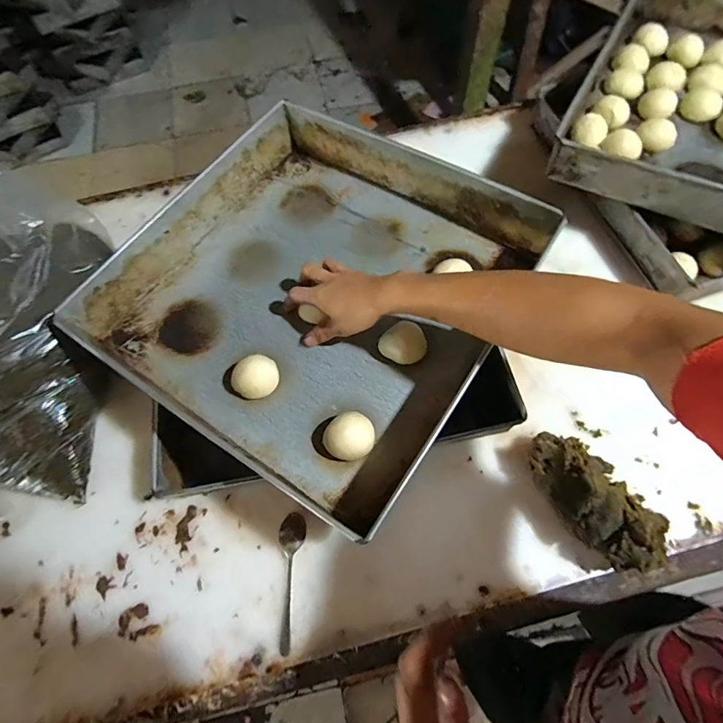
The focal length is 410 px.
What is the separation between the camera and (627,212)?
1.775 ft

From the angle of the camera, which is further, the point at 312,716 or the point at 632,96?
the point at 312,716

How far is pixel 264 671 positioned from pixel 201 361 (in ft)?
1.10

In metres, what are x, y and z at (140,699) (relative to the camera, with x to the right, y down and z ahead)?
(-0.218, 0.334, 0.405)

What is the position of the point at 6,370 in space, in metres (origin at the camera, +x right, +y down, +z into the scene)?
(-0.382, 0.010, 0.449)

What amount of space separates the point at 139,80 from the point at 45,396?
2.44 m

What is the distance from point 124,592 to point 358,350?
37.0 cm

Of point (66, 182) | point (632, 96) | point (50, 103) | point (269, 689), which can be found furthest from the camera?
point (50, 103)

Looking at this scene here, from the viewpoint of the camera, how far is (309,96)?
6.773 ft

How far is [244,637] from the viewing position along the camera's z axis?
419 millimetres

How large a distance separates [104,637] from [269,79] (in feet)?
8.01

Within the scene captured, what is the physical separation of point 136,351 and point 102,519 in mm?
198

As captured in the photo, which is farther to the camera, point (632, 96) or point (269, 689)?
point (632, 96)

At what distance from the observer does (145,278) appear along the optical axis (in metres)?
0.52

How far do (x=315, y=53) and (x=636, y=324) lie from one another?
2.49 metres

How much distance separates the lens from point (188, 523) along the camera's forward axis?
474 millimetres

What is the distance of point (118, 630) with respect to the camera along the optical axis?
17.01 inches

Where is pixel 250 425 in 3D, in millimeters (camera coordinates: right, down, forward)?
(-122, 70, 452)

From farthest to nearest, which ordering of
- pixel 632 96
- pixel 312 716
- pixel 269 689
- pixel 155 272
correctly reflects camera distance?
1. pixel 312 716
2. pixel 632 96
3. pixel 155 272
4. pixel 269 689

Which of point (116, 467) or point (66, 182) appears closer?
point (116, 467)

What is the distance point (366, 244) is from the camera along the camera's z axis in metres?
0.55

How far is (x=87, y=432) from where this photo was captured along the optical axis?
1.644 feet

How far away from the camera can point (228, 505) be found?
1.584ft
